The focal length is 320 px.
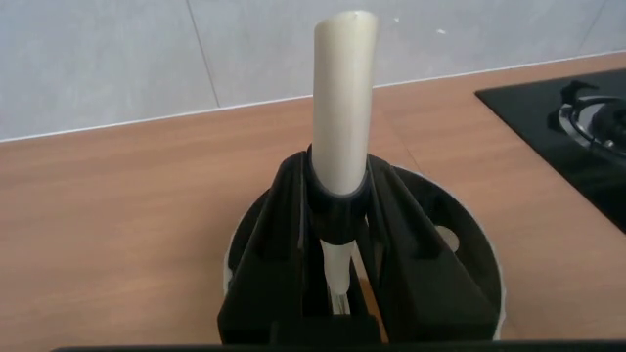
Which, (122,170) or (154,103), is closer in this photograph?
(122,170)

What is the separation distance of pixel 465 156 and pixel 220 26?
1.525 feet

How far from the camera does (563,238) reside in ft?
1.306

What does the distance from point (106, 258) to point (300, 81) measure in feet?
1.465

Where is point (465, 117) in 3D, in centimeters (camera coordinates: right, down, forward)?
(28.2, -11.6, 58.9)

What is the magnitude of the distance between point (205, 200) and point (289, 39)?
0.334 meters

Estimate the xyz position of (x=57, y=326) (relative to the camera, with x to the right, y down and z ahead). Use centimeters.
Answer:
(-27.1, 15.4, 33.2)

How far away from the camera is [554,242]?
39.3 centimetres

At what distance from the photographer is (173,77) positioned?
23.02 inches

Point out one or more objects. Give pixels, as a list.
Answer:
- black slotted lid (476, 251)
- cream-handled utensil (342, 98)

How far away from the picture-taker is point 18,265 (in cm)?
38.5

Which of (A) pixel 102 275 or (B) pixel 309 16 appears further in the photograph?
(B) pixel 309 16

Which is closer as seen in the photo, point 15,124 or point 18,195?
point 18,195

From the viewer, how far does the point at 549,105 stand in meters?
0.600

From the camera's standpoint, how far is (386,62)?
651 mm

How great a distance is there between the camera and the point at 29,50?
0.503 m

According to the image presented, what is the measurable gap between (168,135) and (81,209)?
0.186 m

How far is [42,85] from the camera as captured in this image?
538 mm
